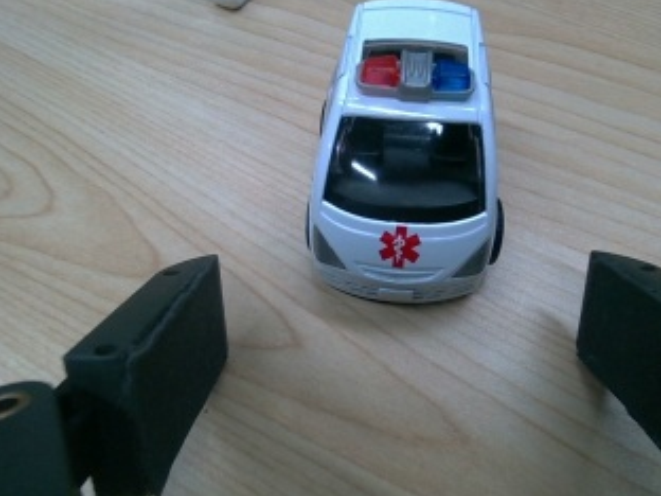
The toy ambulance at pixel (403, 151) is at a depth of 9.1 centimetres.
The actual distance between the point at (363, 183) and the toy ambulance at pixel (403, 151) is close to 1.0 centimetres.
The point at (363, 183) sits 9.3 centimetres from the camera.
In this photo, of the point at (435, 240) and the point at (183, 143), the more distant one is the point at (183, 143).
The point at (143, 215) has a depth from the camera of 12.5 centimetres.
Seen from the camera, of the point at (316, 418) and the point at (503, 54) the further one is the point at (503, 54).
